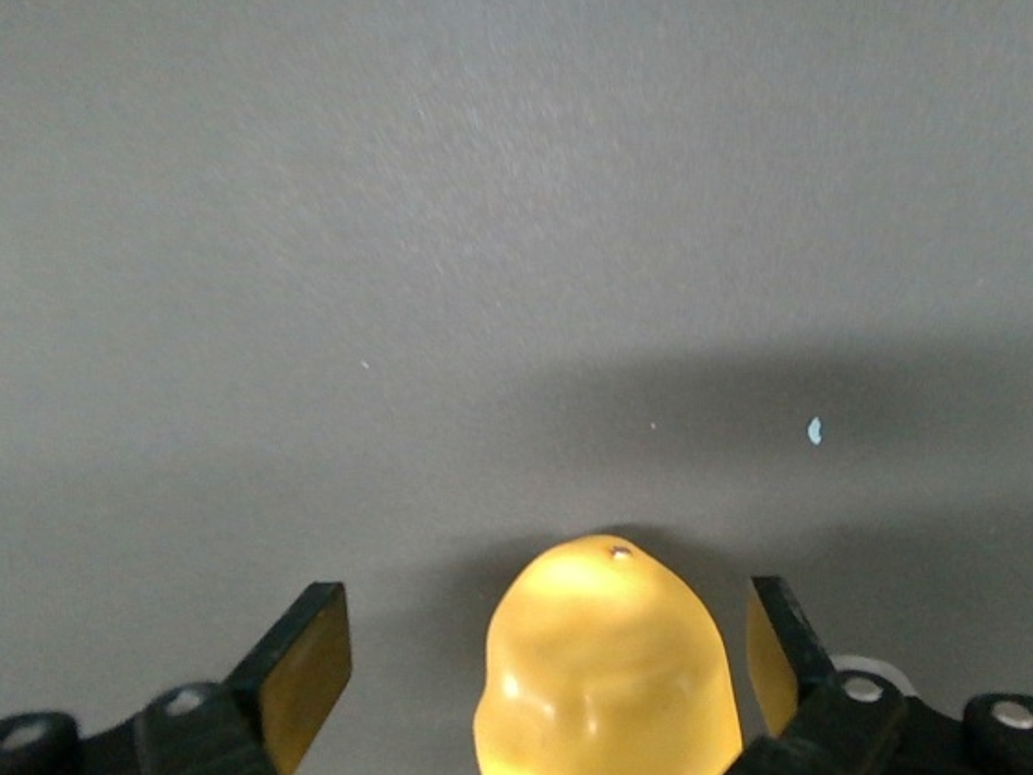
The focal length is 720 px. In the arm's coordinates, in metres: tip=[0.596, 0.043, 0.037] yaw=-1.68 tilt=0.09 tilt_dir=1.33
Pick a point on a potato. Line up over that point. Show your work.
Potato: at (600, 674)
Where the gripper would land: (553, 623)
Gap right in the image ≈ 0.012 m
Gap up in the image ≈ -0.009 m
Image right, in the arm's axes = (cos(yaw), sin(yaw)) = (cos(-1.68), sin(-1.68)) = (-0.109, -0.994)
Image up, in the arm's axes = (-sin(yaw), cos(yaw)) = (0.994, -0.109)
Move = gap right * image right + gap up * image up = 0.012 * (-0.109, -0.994) + (-0.009) * (0.994, -0.109) = (-0.010, -0.011) m
Target = tip + move = (0.596, 0.043) + (-0.010, -0.011) = (0.586, 0.032) m
Distance to move = sqrt((-0.010)^2 + (-0.011)^2) = 0.015 m
Already lined up (within 0.02 m)? 0.015 < 0.02, so yes
